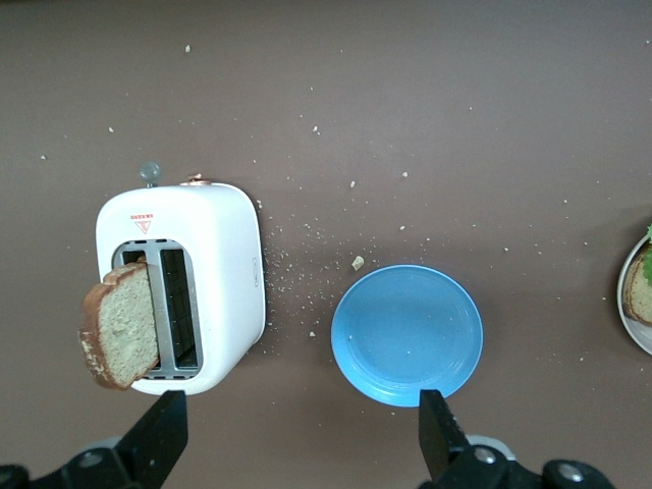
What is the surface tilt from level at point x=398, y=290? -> 8°
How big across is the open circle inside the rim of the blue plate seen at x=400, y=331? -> 18.6 cm
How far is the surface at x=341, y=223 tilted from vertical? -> 90°
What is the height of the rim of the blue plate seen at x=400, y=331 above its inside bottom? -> 1.8 cm
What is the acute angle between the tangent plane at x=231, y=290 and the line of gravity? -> 2°
